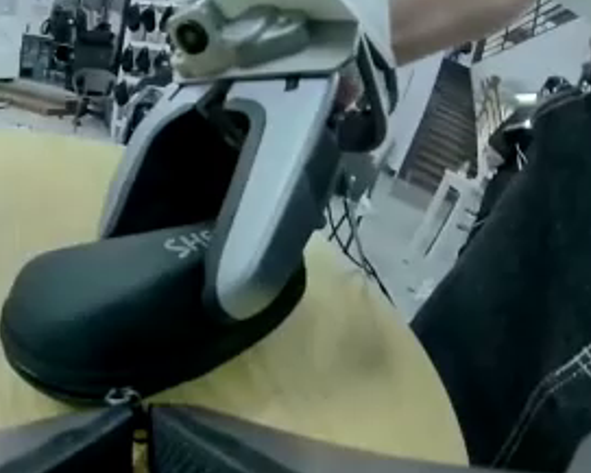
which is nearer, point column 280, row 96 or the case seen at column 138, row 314 The case seen at column 138, row 314.
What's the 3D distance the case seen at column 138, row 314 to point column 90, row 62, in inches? Around 163.5 inches.
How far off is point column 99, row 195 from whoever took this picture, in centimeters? Around 24.9 centimeters.
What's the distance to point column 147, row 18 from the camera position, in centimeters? Around 253.0 centimeters.
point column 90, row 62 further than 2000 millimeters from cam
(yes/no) Yes.
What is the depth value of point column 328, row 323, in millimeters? Around 239 millimeters.
